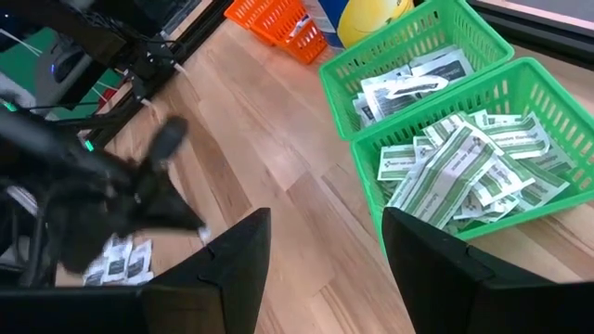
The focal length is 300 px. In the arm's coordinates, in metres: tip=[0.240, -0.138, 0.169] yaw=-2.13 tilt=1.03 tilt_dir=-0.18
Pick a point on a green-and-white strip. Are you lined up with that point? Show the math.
Green-and-white strip: at (462, 160)
Going straight down, the gripper lands at: (432, 293)
Error right in the picture ≈ 0.049 m
Error up in the picture ≈ 0.073 m
Picture right, in the arm's axes = (cos(yaw), sin(yaw)) = (cos(-2.13), sin(-2.13)) = (-0.531, -0.848)
Picture up, in the arm's axes = (-sin(yaw), cos(yaw)) = (0.848, -0.531)
Move = error right · picture right + error up · picture up = 0.049 · (-0.531, -0.848) + 0.073 · (0.848, -0.531) = (0.036, -0.080) m
Target = tip + move = (0.240, -0.138) + (0.036, -0.080) = (0.276, -0.218) m
Distance to move = √(0.036² + (-0.080)²) = 0.088 m
Lined up (within 0.02 m)? 0.088 ≥ 0.02, so no
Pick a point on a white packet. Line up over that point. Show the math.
White packet: at (450, 66)
Going straight down, the gripper lands at: (432, 293)
Error right in the picture ≈ 0.067 m
Error up in the picture ≈ 0.199 m
Picture right, in the arm's axes = (cos(yaw), sin(yaw)) = (cos(-2.13), sin(-2.13)) = (-0.531, -0.848)
Picture up, in the arm's axes = (-sin(yaw), cos(yaw)) = (0.848, -0.531)
Move = error right · picture right + error up · picture up = 0.067 · (-0.531, -0.848) + 0.199 · (0.848, -0.531) = (0.133, -0.162) m
Target = tip + move = (0.240, -0.138) + (0.133, -0.162) = (0.373, -0.300) m
Distance to move = √(0.133² + (-0.162)²) = 0.210 m
Lined up before moving (within 0.02 m)? 0.210 ≥ 0.02, so no
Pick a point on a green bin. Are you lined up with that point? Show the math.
Green bin: at (444, 23)
Going straight down, the gripper lands at: (432, 293)
Error right in the picture ≈ 0.075 m
Error up in the picture ≈ 0.250 m
Picture right, in the arm's axes = (cos(yaw), sin(yaw)) = (cos(-2.13), sin(-2.13)) = (-0.531, -0.848)
Picture up, in the arm's axes = (-sin(yaw), cos(yaw)) = (0.848, -0.531)
Move = error right · picture right + error up · picture up = 0.075 · (-0.531, -0.848) + 0.250 · (0.848, -0.531) = (0.172, -0.196) m
Target = tip + move = (0.240, -0.138) + (0.172, -0.196) = (0.412, -0.334) m
Distance to move = √(0.172² + (-0.196)²) = 0.261 m
Lined up (within 0.02 m)? 0.261 ≥ 0.02, so no
